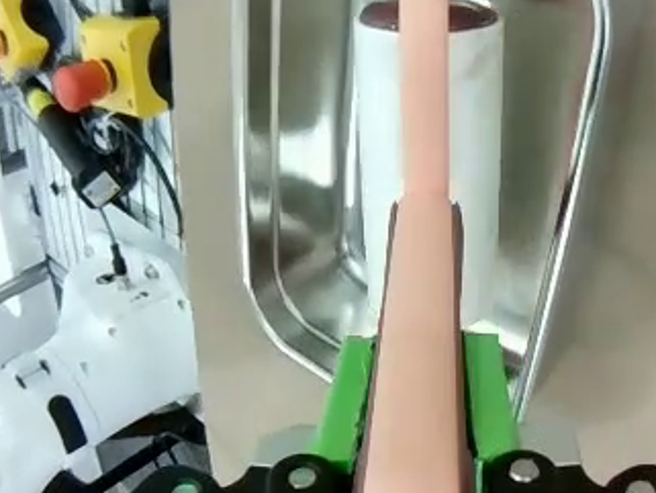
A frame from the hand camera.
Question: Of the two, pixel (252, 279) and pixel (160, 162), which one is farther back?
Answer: Pixel (160, 162)

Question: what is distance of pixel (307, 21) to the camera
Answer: 25.8cm

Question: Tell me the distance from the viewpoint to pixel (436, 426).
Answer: 11.2cm

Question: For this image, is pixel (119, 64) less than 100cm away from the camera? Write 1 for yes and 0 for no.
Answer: 1

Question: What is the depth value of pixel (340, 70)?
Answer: 28.1cm

